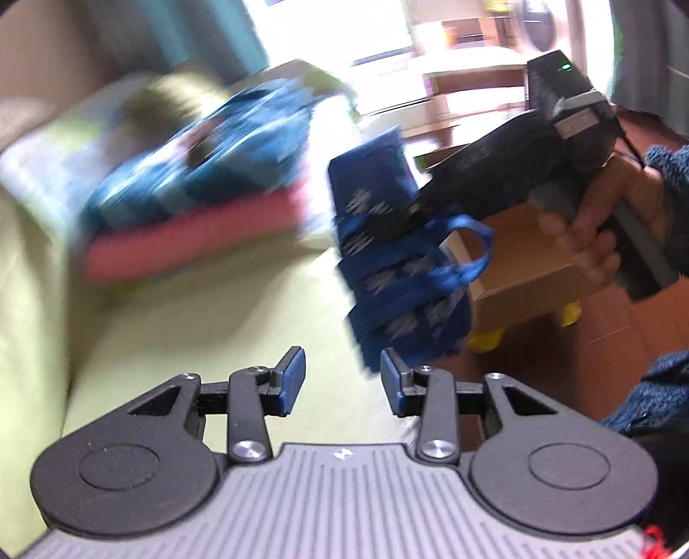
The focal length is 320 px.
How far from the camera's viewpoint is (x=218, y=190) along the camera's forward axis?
0.416 m

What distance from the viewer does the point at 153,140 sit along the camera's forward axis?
2.134 ft

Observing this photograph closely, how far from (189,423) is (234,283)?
36.0 cm

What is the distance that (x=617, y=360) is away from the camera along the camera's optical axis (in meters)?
0.579

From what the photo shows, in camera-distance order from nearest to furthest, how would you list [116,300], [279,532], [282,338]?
[279,532], [282,338], [116,300]

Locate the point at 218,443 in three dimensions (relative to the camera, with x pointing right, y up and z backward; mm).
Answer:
(-128, -159, -265)

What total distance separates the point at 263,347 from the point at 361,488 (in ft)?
0.985

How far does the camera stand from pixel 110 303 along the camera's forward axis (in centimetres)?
49.7

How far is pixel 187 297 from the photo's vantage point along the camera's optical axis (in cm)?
42.2

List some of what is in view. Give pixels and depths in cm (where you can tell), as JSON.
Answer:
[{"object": "wooden table", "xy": [477, 82]}, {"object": "window", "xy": [379, 38]}, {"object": "reddish-brown floor", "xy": [603, 344], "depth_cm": 62.0}, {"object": "cardboard box", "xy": [525, 267]}, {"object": "pale green sofa cushion", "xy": [180, 318], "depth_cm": 39.9}]

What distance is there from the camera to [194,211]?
437 millimetres

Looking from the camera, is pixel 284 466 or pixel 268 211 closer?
pixel 284 466

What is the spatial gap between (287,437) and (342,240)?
18.5cm

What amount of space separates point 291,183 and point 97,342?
1.497 feet

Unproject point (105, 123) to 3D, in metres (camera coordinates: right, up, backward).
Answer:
(-0.597, 0.391, -0.538)

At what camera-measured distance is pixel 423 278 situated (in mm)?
171

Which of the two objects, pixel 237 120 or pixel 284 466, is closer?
pixel 284 466

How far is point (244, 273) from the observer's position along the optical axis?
16.55 inches
